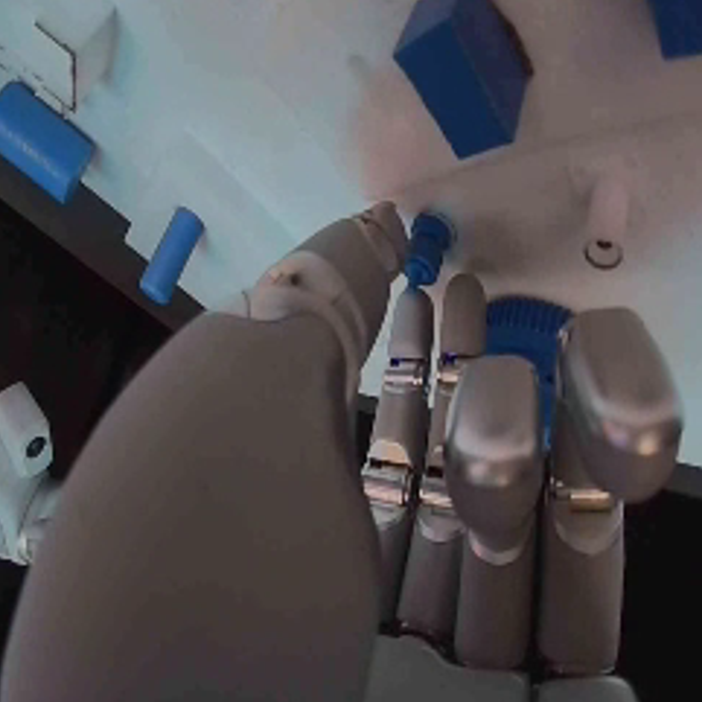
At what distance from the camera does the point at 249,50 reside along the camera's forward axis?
0.10 metres

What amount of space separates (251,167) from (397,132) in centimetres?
7.1

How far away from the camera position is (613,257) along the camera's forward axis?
0.08m

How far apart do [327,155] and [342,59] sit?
34mm

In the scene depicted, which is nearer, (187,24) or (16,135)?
(187,24)

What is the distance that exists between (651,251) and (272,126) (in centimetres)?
11.6

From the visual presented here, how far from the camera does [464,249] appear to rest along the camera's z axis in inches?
5.07

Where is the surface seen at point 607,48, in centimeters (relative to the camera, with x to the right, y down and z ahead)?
(4.5, -4.3, 5.4)

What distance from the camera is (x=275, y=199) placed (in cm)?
15.7

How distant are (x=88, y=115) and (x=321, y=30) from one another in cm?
15.0

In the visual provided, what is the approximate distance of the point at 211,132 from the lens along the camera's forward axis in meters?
0.14

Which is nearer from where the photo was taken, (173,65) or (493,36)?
(493,36)

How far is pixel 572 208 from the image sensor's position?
93mm

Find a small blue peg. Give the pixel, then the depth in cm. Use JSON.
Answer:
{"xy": [429, 243], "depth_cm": 11.9}

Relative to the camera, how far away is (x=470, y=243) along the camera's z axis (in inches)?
4.94

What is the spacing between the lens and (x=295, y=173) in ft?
0.45

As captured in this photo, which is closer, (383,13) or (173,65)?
(383,13)

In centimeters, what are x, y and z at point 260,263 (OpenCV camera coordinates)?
(-4.4, -3.5, 19.2)
